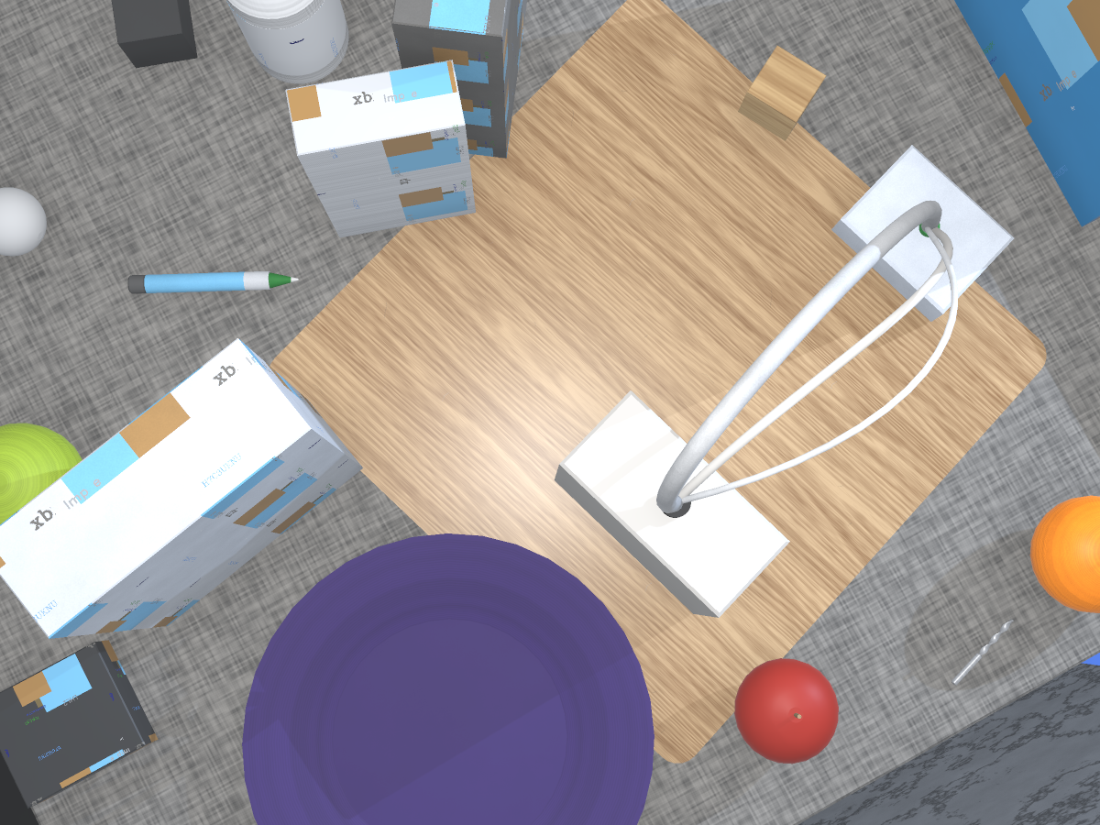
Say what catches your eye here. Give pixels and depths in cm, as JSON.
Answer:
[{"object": "marker", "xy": [206, 281], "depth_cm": 87.8}]

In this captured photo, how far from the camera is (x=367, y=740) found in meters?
0.850

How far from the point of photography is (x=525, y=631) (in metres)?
0.859

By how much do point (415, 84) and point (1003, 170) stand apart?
0.422 meters

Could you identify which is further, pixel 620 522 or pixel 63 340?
pixel 63 340

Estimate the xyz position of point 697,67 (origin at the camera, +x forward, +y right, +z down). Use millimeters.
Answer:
(917, 100, -236)

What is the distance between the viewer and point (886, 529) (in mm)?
879

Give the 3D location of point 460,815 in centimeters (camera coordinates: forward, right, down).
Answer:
(84.5, -5.6, 25.4)

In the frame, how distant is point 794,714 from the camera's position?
80.3cm

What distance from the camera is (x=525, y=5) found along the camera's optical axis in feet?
2.980

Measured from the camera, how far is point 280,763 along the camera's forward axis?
83.8 cm

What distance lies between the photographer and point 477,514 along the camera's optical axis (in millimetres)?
874

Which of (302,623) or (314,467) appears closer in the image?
(314,467)

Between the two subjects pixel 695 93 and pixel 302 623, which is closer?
pixel 302 623

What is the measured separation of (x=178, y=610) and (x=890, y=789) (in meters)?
0.920

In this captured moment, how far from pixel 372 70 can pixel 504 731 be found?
0.448m

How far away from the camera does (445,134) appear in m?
0.738

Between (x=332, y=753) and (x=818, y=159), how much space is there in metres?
0.505
